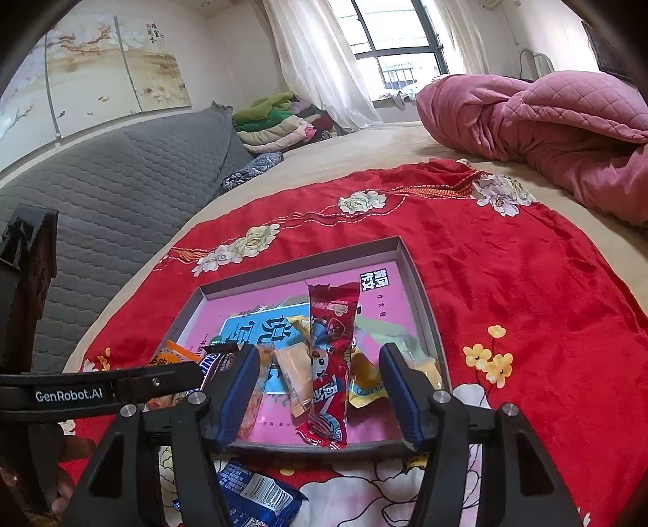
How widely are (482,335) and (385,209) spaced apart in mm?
286

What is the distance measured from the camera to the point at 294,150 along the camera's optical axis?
1.523 meters

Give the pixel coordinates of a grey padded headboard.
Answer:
(114, 195)

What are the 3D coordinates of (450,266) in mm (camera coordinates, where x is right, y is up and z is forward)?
(140, 18, 242)

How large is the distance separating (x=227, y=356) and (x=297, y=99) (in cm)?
257.8

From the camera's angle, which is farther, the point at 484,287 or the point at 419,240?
the point at 419,240

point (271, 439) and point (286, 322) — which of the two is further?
point (286, 322)

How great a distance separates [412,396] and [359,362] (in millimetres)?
87

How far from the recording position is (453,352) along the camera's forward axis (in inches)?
6.75

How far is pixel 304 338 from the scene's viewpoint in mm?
242

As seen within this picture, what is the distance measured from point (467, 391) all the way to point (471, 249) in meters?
0.178

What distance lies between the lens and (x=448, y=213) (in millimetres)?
325

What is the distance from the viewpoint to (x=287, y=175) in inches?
35.63

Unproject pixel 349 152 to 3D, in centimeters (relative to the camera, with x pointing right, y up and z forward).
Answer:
(11.6, 54.3, 92.6)

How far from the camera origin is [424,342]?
18.7cm

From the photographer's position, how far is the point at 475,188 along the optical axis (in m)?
0.347

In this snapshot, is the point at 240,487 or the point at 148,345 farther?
the point at 148,345

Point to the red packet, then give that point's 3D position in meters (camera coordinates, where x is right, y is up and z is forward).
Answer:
(330, 365), at (0.005, -0.047, 0.139)

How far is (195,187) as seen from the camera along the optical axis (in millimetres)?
1031
